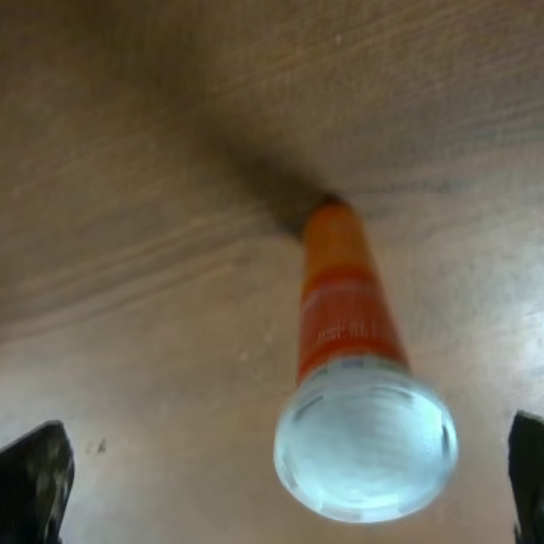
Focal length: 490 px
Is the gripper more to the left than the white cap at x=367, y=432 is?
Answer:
Yes.
